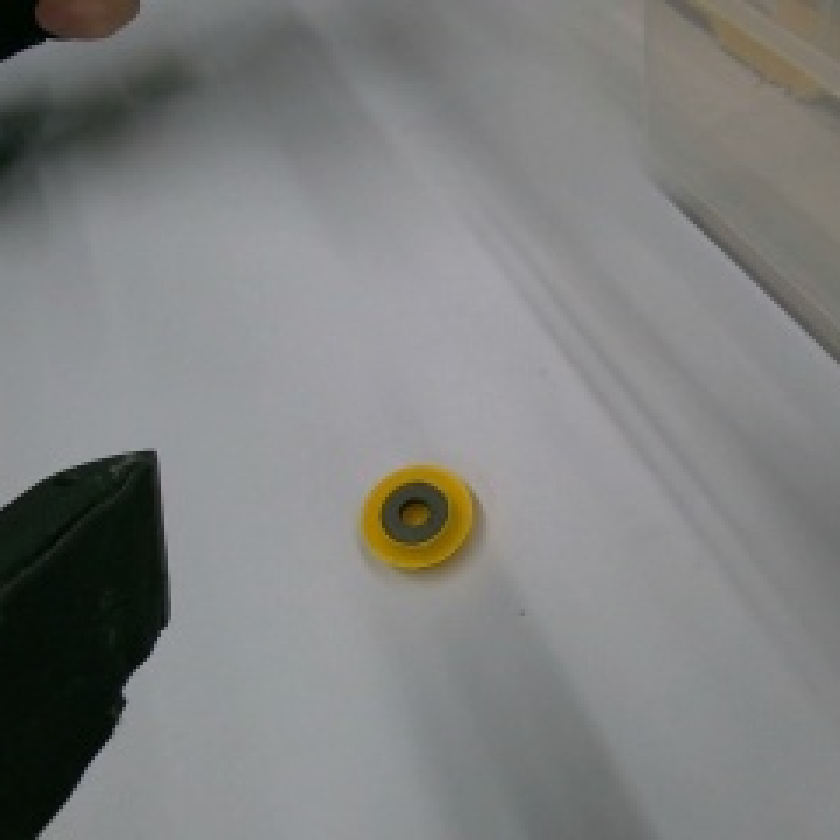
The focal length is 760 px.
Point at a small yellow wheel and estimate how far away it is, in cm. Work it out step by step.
Position in the image: (421, 502)
Opposite edges: (378, 557), (458, 478)
Size in pixels = √((458 - 378)² + (557 - 478)²) = 112 px
Actual size ≈ 2.9 cm
Distance from the camera = focal length · actual size / size in pixels = 760 · 2.9 / 112 = 19.7 cm
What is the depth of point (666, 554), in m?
0.187
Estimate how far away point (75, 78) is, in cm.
35.8
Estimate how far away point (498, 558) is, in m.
0.194
